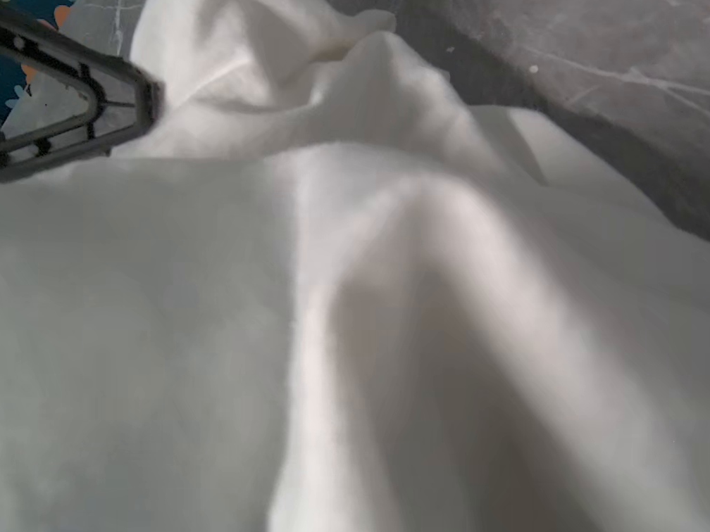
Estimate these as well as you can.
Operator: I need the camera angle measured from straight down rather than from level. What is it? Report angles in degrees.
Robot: 34
